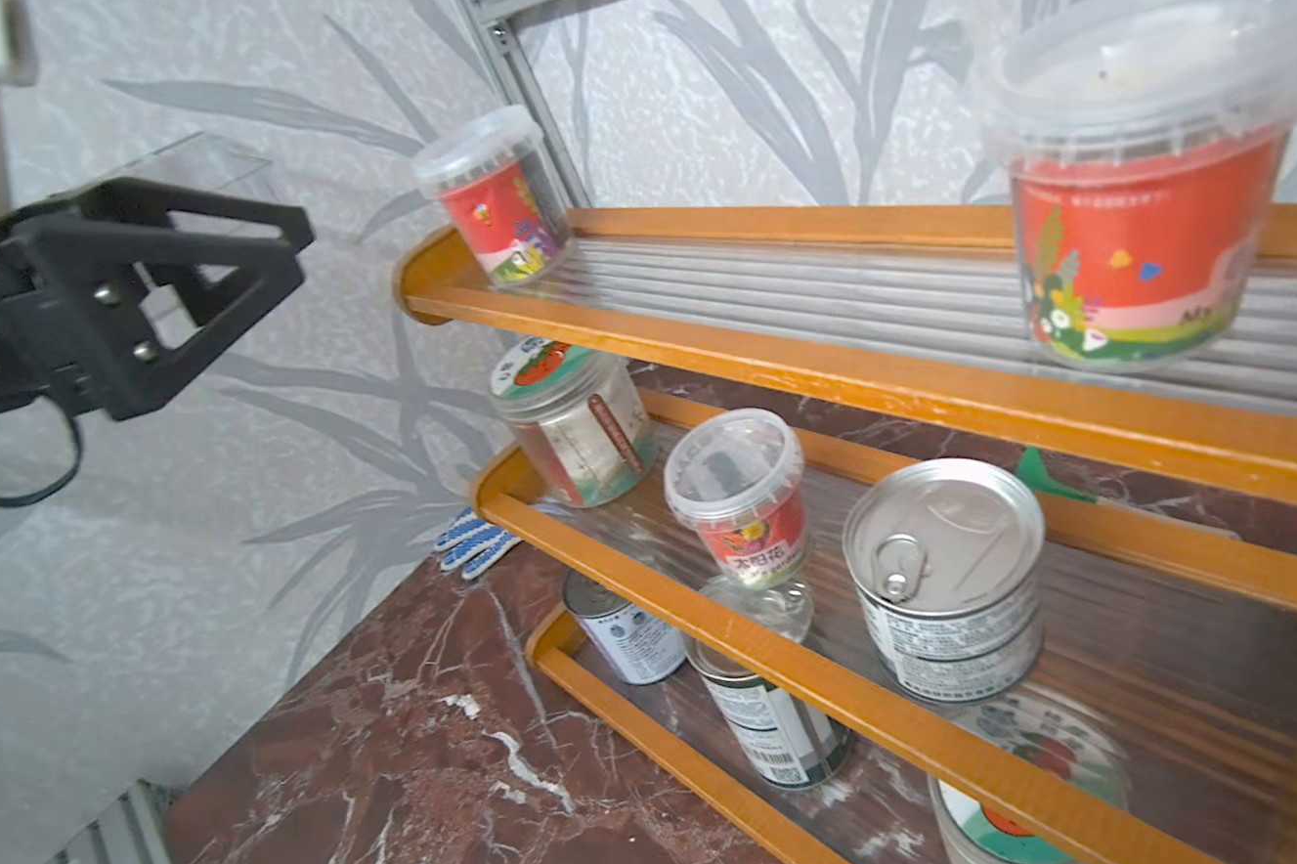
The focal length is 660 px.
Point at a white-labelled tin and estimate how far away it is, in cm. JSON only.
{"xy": [642, 645], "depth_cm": 48.4}
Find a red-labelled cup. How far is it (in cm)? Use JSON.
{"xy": [479, 168], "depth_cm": 32.9}
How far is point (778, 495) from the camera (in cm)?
30.7
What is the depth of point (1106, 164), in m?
0.139
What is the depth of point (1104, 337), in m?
0.173
